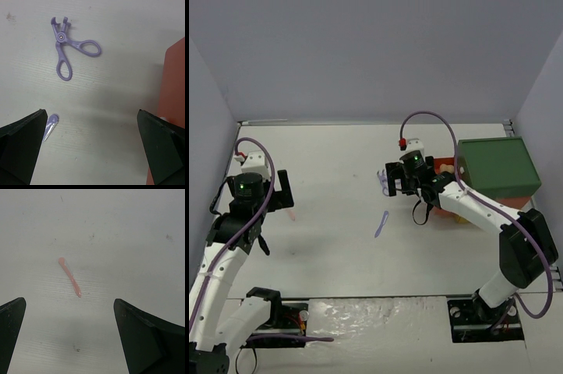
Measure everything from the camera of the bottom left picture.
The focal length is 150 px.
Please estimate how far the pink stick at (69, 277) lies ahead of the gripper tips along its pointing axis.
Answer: approximately 15.9 cm
